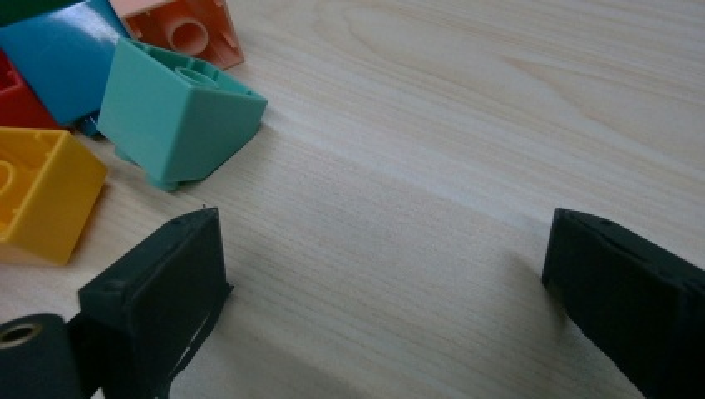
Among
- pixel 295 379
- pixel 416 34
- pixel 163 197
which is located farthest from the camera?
pixel 416 34

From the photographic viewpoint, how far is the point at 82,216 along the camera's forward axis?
0.335 ft

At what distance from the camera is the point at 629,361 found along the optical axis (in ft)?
0.21

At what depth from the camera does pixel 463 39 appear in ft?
0.48

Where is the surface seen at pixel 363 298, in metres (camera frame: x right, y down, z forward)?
(0.003, 0.027, 0.098)

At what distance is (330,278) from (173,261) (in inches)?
1.81

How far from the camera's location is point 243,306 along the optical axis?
0.317 feet

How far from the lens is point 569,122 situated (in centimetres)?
12.6

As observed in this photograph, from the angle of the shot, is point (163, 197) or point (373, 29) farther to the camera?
point (373, 29)

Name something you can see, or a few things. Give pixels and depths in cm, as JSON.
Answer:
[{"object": "yellow brick", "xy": [37, 195], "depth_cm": 8.7}, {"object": "teal brick", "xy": [178, 117], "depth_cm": 9.4}]

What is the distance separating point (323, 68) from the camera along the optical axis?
0.14m

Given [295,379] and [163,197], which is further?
[163,197]

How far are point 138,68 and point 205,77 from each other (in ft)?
0.06

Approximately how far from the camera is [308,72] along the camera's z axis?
0.452ft

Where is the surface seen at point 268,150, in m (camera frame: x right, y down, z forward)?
(-0.028, -0.016, 0.121)

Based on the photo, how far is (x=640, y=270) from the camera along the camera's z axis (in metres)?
0.06

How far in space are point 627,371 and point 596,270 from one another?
18 mm

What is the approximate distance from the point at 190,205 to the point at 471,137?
0.309 ft
